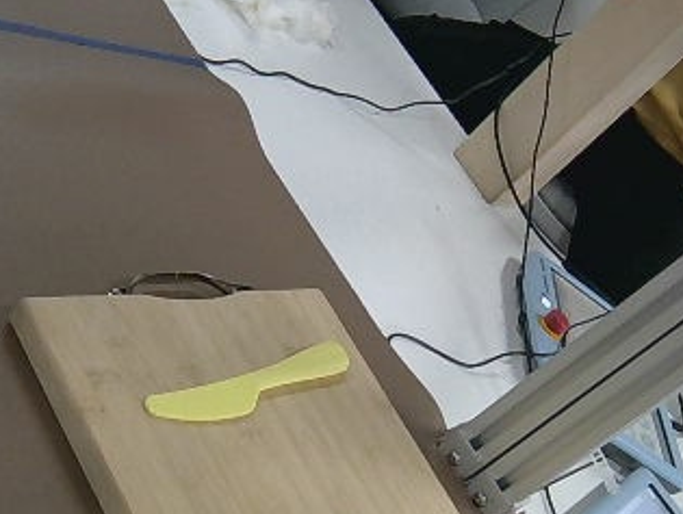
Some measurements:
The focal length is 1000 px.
Input: Check the photo: how much farther is the surface at x=549, y=300 than the surface at x=181, y=228? In centimeters, please. Answer in a sentence.
Output: The depth of the surface at x=549, y=300 exceeds that of the surface at x=181, y=228 by 52.8 centimeters.
Input: distance from camera to the surface at x=150, y=304? In centimeters, please. Tell me briefly.
Output: The surface at x=150, y=304 is at a depth of 55.8 centimeters.
Input: hey which is further back, the surface at x=345, y=9 or the surface at x=215, y=278
Answer in a sentence.
Output: Comparing the surface at x=215, y=278 and the surface at x=345, y=9, the more distant object is the surface at x=345, y=9.
Input: What's the depth of the surface at x=428, y=155 in this frame? In centimeters, please. Answer in a sentence.
Output: Looking through the camera, the surface at x=428, y=155 is about 132.6 centimeters away.
Input: Distance between the surface at x=428, y=155 and the surface at x=181, y=228 please
In centimeters, please. Reply in plain English.
Output: Straight-line distance, the surface at x=428, y=155 to the surface at x=181, y=228: 71.0 centimeters.
Input: In three-dimensional space, how far apart are the surface at x=44, y=237 and the surface at x=150, y=304? In centimeters, please. Answer in a sentence.
Output: The real-world distance between the surface at x=44, y=237 and the surface at x=150, y=304 is approximately 7.1 centimeters.
